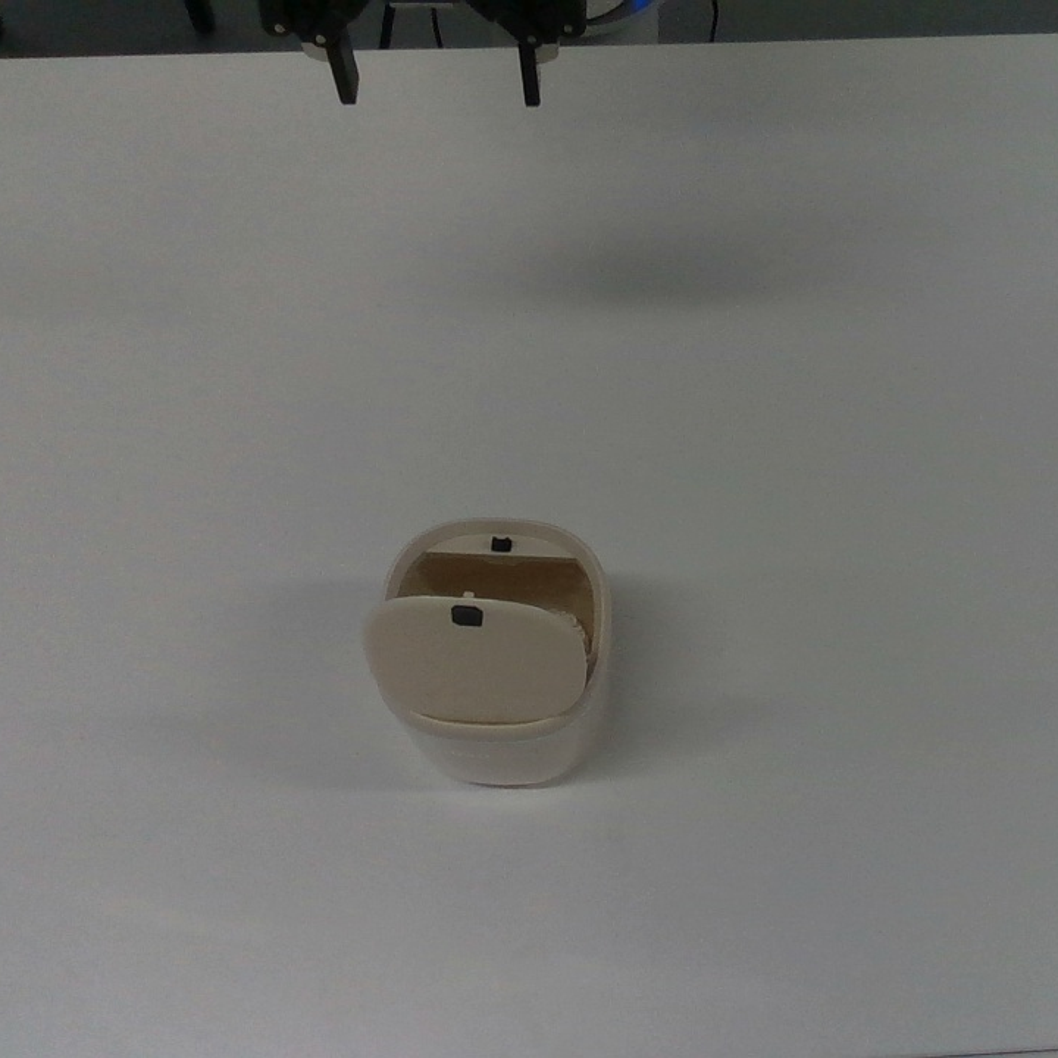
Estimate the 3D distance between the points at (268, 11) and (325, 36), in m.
0.027
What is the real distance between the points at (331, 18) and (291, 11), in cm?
2.1
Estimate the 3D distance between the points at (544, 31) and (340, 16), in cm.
9.5
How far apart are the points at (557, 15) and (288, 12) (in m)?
0.125
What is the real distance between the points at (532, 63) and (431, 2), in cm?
5.9
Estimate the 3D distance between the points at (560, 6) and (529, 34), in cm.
2.2
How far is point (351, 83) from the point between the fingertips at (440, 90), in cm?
4.4
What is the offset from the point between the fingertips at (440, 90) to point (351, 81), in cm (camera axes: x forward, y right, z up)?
-0.9, -4.3, 0.1
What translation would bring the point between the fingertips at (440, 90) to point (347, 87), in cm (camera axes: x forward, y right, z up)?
-1.5, -4.3, -0.4
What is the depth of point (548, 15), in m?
0.621
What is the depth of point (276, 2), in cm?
60.6
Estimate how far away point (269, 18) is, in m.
0.613
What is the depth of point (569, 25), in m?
0.618
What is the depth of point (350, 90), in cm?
65.4
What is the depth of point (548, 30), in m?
0.627
